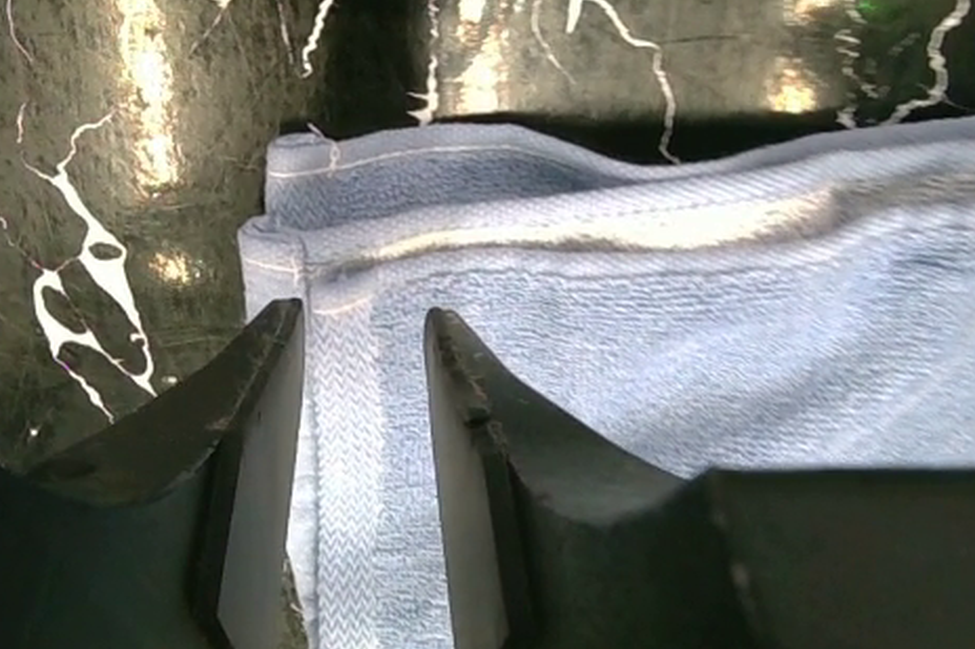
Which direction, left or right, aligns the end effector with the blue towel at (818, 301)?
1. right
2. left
1.
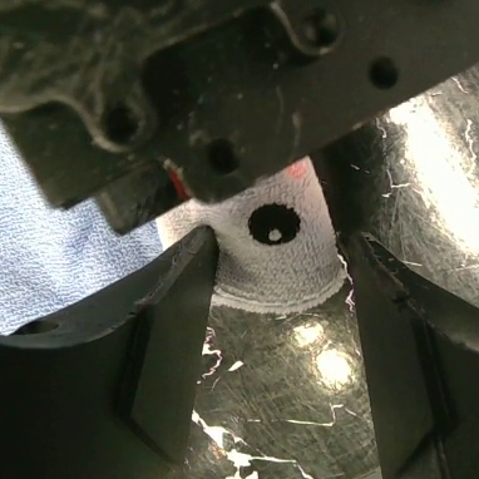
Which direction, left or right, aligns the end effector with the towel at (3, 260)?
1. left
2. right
1.
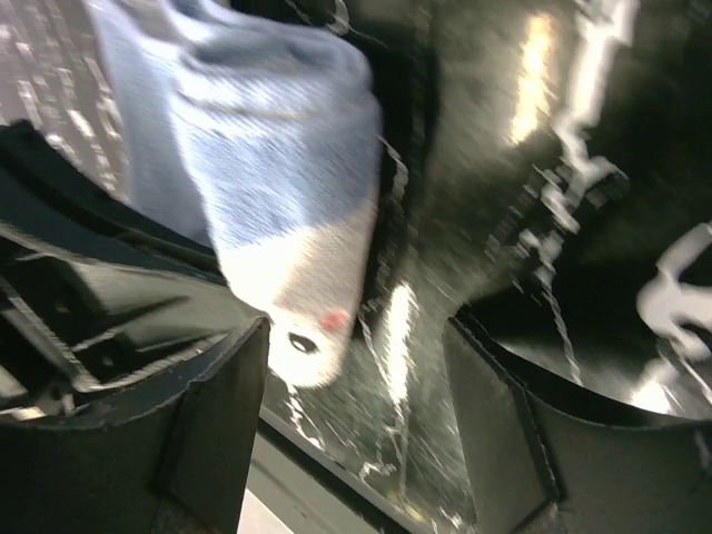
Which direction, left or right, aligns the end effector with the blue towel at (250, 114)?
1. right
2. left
2.
